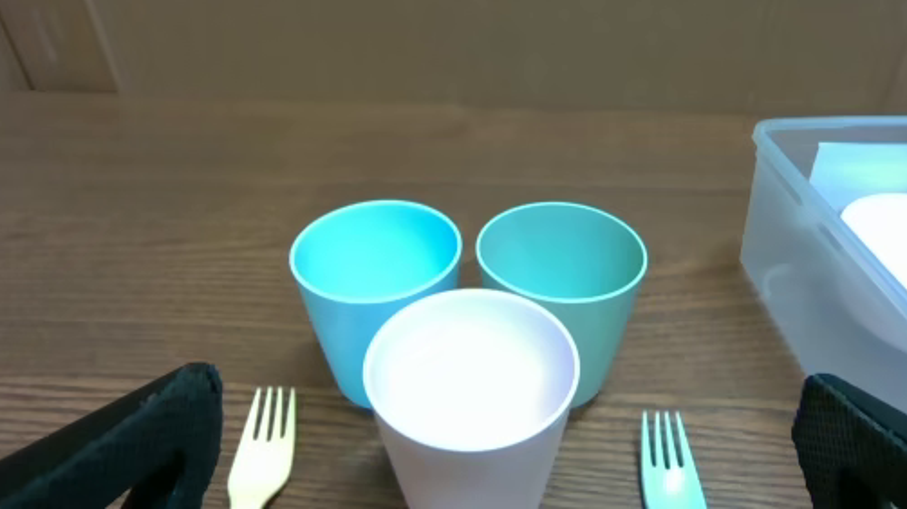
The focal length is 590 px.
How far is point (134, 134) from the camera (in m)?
0.544
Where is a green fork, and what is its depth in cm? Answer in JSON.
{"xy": [669, 481], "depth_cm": 25.7}
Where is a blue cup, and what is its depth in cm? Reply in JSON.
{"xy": [376, 253], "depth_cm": 30.2}
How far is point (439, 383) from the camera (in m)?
0.223
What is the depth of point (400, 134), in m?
0.557
